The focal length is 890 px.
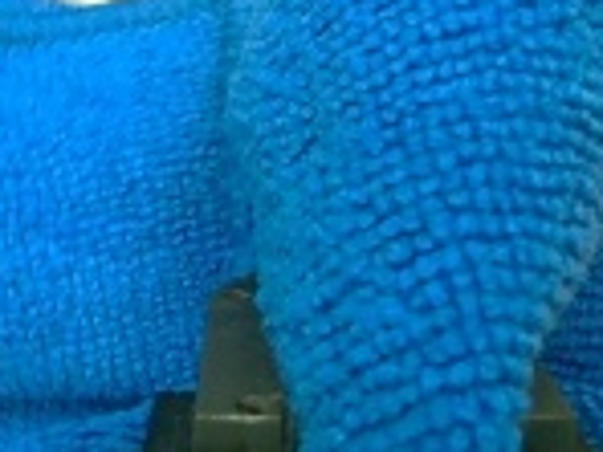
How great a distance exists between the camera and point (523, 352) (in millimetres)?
76

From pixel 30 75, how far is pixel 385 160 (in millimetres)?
70

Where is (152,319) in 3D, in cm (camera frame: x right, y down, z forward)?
(-1.8, 1.1, 10.5)

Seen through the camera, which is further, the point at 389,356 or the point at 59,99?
the point at 59,99

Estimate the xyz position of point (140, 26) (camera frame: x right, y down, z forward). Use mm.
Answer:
(-25, -31, 138)

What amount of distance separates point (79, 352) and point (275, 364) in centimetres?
2.9

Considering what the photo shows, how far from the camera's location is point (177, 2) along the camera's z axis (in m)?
0.141

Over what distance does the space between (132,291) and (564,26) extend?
0.057 meters

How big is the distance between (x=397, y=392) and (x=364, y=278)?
0.011 m

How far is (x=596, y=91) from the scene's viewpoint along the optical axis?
8.7cm

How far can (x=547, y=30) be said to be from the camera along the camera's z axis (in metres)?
0.086

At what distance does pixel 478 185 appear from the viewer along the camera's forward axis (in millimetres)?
81

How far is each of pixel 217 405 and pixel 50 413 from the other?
3.5cm

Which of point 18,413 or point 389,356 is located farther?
point 18,413

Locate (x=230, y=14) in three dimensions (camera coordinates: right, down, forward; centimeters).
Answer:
(-1.1, -3.2, 13.7)

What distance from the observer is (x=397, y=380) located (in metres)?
0.075

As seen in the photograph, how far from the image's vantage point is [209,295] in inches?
4.24

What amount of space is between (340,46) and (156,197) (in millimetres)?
36

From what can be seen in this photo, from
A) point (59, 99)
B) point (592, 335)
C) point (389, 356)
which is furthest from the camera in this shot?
point (59, 99)

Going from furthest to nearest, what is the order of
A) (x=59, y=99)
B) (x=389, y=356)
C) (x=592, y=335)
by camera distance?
1. (x=59, y=99)
2. (x=592, y=335)
3. (x=389, y=356)

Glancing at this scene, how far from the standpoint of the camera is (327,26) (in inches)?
3.59

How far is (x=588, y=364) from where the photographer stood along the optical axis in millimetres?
98
